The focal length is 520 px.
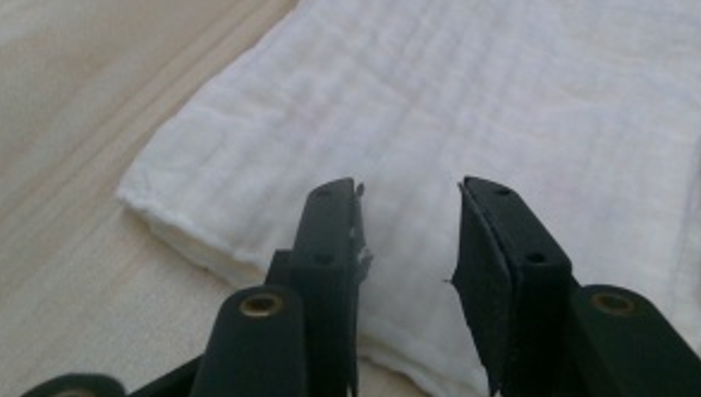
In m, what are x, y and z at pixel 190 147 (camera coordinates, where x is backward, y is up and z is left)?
(-0.107, 0.011, 0.033)

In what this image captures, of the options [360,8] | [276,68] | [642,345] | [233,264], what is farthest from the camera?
[360,8]

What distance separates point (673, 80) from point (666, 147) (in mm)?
31

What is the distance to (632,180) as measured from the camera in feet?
0.489

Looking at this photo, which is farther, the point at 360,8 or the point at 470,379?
the point at 360,8

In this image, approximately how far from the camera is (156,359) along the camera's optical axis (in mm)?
110

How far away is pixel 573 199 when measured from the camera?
0.134 m

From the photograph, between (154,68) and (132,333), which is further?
(154,68)

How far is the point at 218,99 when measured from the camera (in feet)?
0.382

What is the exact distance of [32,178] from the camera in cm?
12.1

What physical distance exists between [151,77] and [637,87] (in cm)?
15.1

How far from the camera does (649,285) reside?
12.2 cm

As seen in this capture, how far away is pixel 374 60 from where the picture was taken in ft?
0.461

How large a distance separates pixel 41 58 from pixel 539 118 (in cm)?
13.8

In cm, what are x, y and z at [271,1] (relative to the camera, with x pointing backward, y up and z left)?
(-16.1, 6.2, 2.5)

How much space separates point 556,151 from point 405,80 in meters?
0.047

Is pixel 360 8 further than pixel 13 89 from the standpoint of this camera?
Yes

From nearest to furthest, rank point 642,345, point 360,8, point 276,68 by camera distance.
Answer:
1. point 642,345
2. point 276,68
3. point 360,8

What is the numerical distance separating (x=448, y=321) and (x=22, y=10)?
0.452 feet

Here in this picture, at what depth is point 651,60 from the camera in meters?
0.175

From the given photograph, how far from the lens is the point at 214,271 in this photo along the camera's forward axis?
10.3 centimetres

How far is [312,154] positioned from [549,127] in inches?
2.97

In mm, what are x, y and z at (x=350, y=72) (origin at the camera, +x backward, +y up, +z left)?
(-134, 33, 0)
